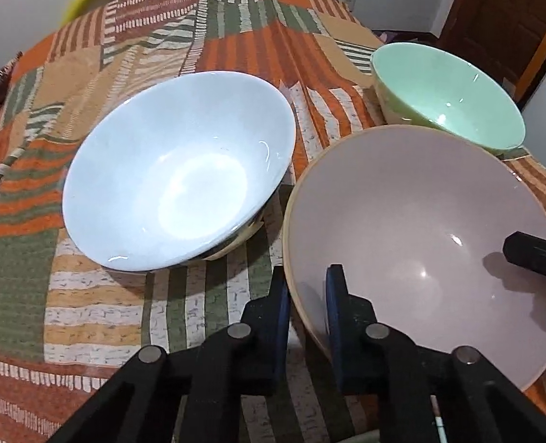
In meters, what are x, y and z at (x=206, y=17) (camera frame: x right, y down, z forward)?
(-0.118, -0.318, 0.379)

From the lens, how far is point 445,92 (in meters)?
0.23

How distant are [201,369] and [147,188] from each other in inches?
6.01

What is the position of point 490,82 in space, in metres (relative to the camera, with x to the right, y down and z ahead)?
(0.208, -0.134, 0.205)

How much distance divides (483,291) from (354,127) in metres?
0.15

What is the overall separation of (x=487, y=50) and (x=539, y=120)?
875mm

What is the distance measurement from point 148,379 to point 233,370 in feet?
0.07

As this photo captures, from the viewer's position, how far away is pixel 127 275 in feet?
0.54

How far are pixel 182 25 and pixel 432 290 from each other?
18.13 inches

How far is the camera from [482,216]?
0.495 feet

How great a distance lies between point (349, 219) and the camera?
0.506 feet

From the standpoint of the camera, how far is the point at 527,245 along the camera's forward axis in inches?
4.51

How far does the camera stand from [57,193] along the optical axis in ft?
0.66

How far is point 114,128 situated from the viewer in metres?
0.18

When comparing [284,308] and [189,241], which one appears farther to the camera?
[189,241]

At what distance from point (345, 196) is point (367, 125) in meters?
0.10

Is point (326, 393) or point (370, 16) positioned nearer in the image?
point (326, 393)

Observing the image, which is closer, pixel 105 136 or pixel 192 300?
pixel 192 300

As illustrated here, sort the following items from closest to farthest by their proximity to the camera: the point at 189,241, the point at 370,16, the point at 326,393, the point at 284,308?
1. the point at 284,308
2. the point at 326,393
3. the point at 189,241
4. the point at 370,16

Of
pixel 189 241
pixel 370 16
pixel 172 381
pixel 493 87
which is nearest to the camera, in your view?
pixel 172 381

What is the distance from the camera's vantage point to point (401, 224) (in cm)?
16.6

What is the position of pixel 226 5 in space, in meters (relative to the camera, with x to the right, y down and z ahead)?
(-0.092, -0.359, 0.396)

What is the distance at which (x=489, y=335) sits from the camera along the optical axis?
119mm
